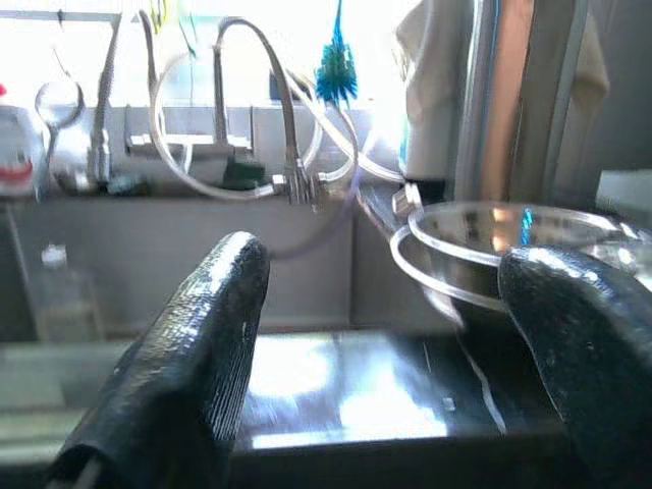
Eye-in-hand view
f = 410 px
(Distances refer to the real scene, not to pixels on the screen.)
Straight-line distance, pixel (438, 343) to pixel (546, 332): 15.6 centimetres.
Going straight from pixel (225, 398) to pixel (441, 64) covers 53.8 centimetres.
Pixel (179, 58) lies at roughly 58.6 centimetres from the camera.
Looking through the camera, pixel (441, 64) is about 51.5 centimetres away.
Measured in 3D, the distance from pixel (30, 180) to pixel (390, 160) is 55.6 centimetres.
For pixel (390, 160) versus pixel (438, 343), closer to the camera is pixel (438, 343).
